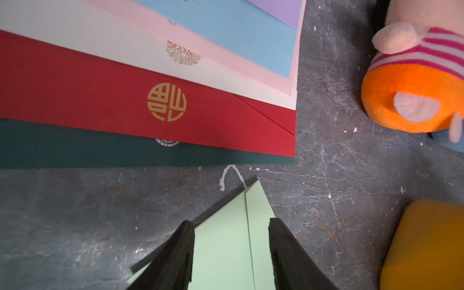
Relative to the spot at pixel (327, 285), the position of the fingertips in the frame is higher.
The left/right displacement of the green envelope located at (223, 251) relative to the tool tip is 6 millimetres left.
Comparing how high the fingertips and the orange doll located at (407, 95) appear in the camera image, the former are lower.
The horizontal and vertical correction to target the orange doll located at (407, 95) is 150 millimetres right and 56 millimetres up.
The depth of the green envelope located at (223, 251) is 130 millimetres.
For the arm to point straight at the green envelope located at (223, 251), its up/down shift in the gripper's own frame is 46 millimetres down.
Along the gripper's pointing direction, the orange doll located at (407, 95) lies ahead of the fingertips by 77 millimetres.
